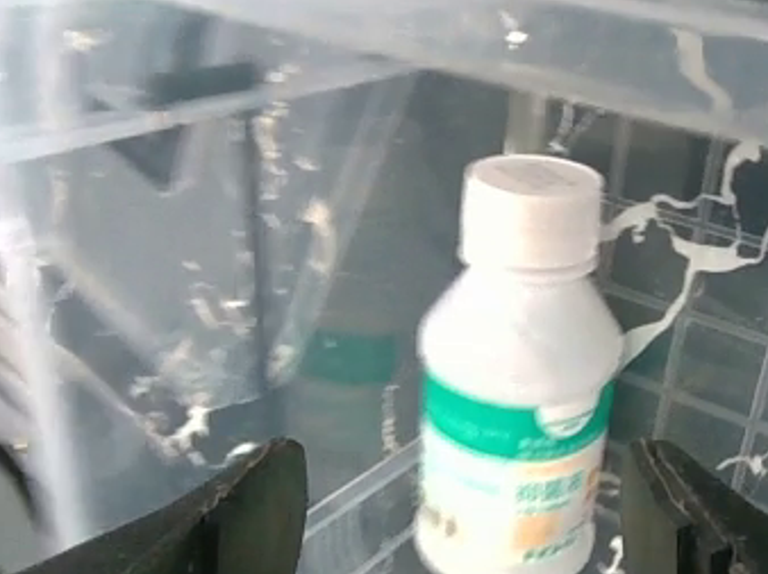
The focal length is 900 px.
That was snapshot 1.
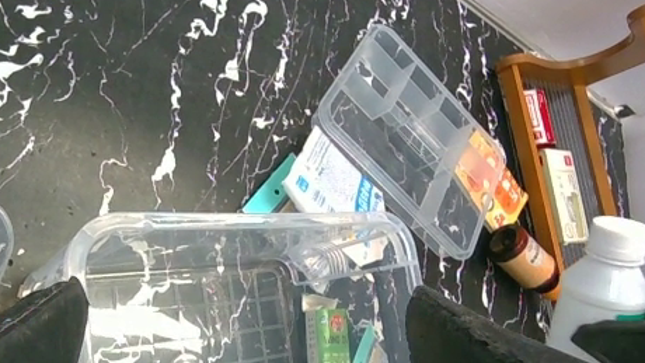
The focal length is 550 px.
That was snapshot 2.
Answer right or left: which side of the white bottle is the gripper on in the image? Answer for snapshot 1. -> left
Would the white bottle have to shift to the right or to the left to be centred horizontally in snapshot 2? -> left
